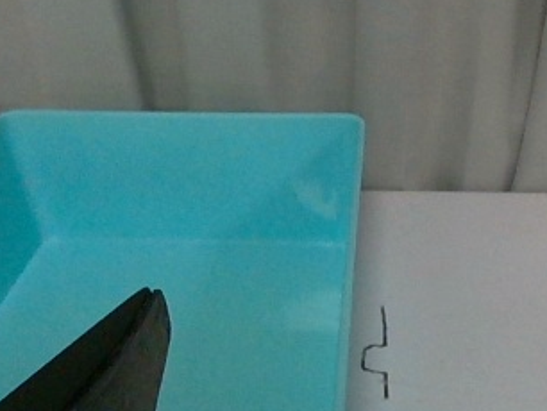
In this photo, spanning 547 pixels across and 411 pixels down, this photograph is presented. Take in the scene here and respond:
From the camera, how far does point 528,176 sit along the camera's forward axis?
0.54m

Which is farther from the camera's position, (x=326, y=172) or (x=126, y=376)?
(x=326, y=172)

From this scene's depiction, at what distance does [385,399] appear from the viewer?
406 mm

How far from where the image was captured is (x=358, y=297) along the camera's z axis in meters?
0.47

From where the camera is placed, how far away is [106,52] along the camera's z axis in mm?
502

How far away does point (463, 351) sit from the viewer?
42.7cm

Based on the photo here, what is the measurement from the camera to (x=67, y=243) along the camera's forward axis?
53.9 cm

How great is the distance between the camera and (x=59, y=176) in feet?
1.69

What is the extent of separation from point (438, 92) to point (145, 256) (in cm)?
23.8

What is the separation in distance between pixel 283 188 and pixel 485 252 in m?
0.15

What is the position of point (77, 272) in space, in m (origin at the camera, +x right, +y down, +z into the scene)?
(-0.130, 0.044, 0.513)

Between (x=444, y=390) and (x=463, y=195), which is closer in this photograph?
(x=444, y=390)

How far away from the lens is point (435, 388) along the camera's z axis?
1.338 feet

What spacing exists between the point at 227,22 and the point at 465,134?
7.64 inches

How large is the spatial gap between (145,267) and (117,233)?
0.140 ft

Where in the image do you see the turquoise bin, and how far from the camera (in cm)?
(238, 335), 45.0 cm

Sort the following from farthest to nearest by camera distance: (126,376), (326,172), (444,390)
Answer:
(326,172)
(444,390)
(126,376)

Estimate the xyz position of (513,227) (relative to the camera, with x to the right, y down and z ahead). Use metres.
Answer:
(0.179, 0.017, 0.517)
